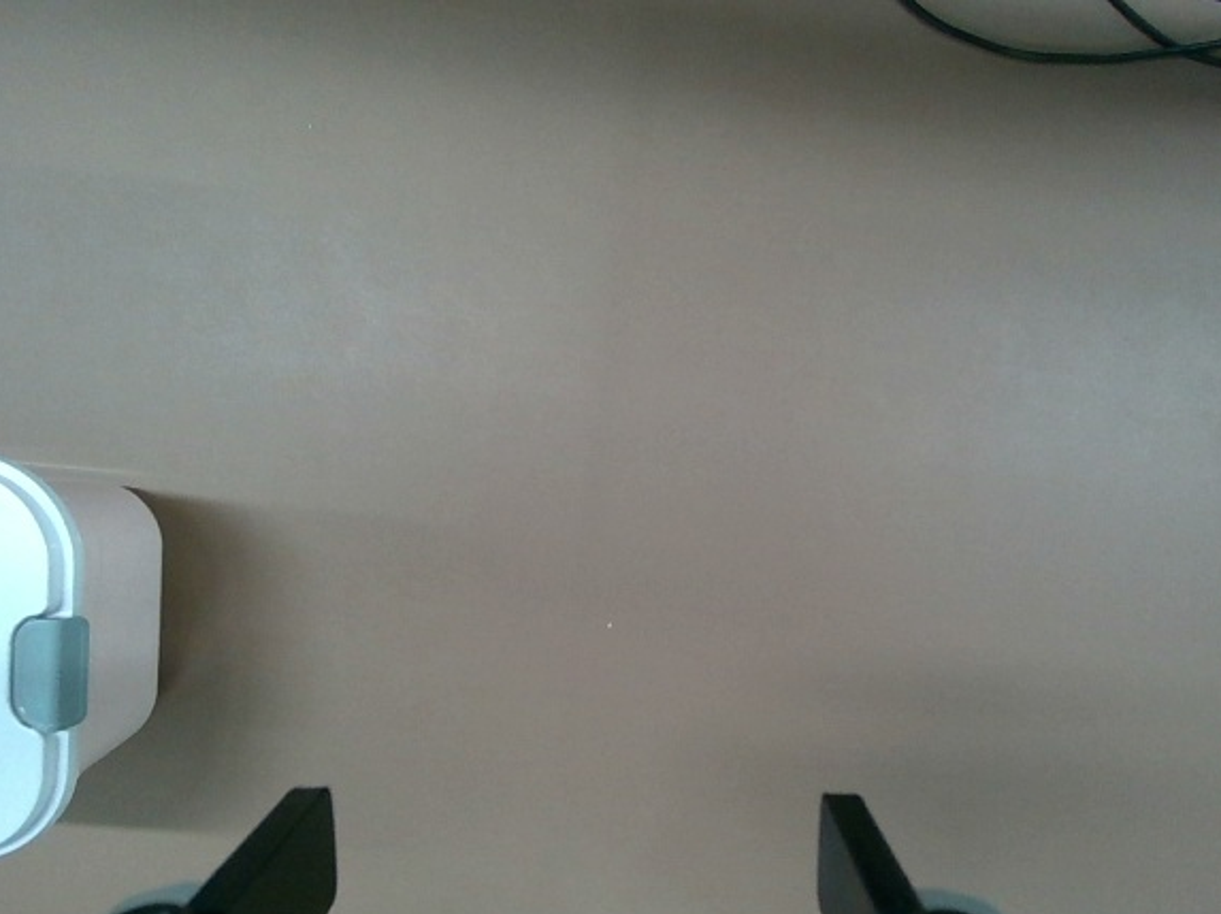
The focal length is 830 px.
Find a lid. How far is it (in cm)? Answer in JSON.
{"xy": [22, 640], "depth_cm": 45.6}
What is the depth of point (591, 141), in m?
0.589
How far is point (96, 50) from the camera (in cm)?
58.2
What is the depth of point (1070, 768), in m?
0.625
